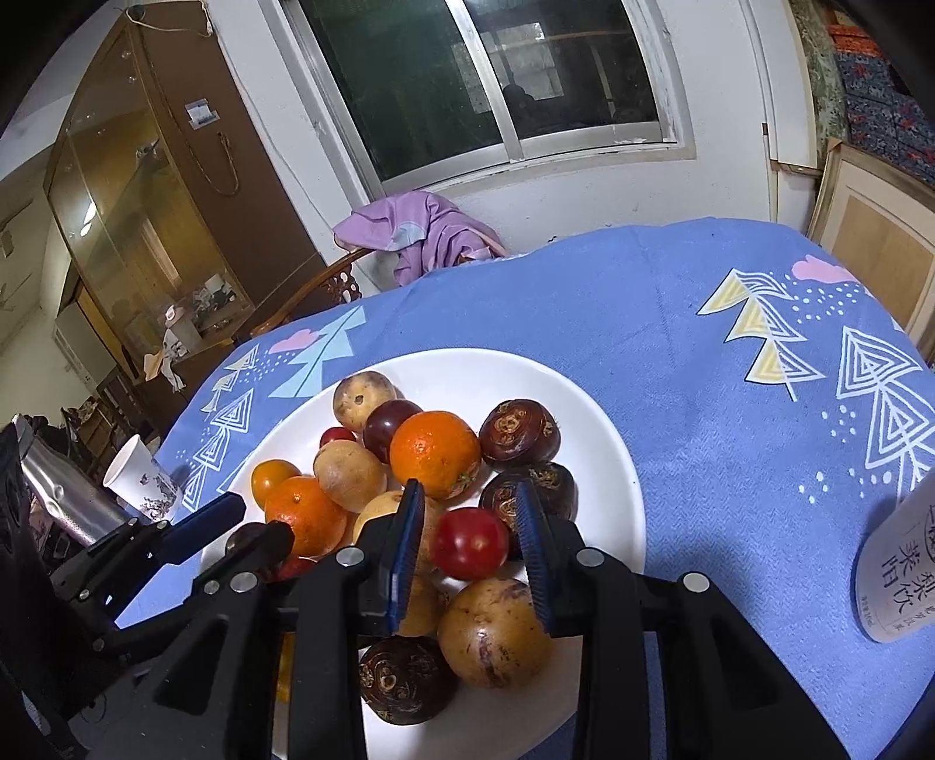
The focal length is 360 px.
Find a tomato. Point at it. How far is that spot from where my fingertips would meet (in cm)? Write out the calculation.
Where the fingertips would meet: at (473, 497), depth ≈ 12.9 cm
Tomato: at (469, 542), depth ≈ 12.3 cm
Ahead = object depth − fingertip depth = 12.3 − 12.9 = -0.6 cm
Right of the fingertips ≈ -0.1 cm
Down from the fingertips ≈ 1.5 cm
Total distance = √(ahead² + right² + down²) = √((-0.6)² + (-0.1)² + 1.5²) = 1.6 cm
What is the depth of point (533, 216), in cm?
105.7
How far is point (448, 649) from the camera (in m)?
0.105
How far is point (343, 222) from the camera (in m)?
0.918
